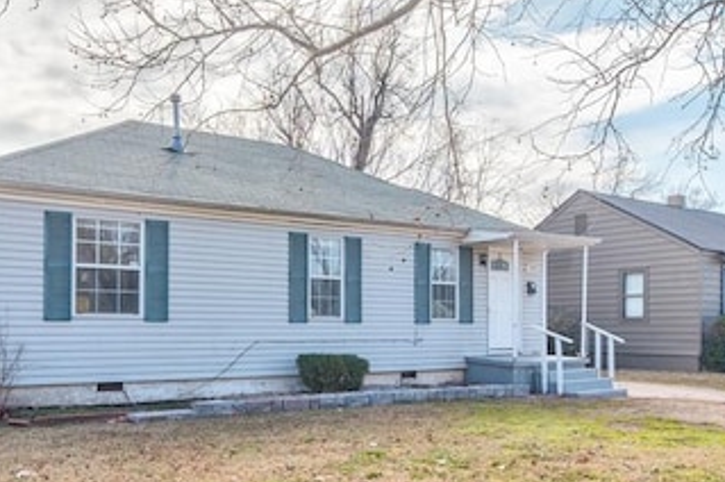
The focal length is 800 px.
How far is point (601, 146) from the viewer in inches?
215

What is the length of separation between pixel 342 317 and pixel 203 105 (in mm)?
8878

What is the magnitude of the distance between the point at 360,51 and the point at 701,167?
104 inches

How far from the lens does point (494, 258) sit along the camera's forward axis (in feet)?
49.9

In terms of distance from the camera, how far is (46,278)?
35.7 ft

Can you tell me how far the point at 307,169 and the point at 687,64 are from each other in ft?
33.1

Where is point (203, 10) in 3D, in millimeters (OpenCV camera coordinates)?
(-856, -1250, 4486)

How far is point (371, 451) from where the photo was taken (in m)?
7.48

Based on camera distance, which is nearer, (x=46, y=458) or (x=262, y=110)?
(x=262, y=110)

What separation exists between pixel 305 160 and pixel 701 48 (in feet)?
35.4

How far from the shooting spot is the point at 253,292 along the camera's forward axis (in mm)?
12581

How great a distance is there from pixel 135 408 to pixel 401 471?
6072 mm

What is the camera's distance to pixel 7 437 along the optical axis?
8703mm

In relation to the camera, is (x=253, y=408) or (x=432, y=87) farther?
(x=253, y=408)

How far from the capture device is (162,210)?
1172cm

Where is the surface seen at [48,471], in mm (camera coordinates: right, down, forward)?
(-2611, 1935, 6814)

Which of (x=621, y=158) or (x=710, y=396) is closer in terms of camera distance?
(x=621, y=158)

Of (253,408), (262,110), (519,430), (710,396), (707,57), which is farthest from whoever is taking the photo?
(710,396)

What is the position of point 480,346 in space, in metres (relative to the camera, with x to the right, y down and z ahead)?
(2.24, 2.00, 14.95)

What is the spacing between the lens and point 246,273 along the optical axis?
1252 centimetres

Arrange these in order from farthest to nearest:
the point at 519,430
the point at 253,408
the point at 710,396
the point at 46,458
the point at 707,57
the point at 710,396, the point at 253,408, the point at 519,430, the point at 46,458, the point at 707,57

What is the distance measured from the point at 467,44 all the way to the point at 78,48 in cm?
219

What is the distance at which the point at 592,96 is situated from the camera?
212 inches
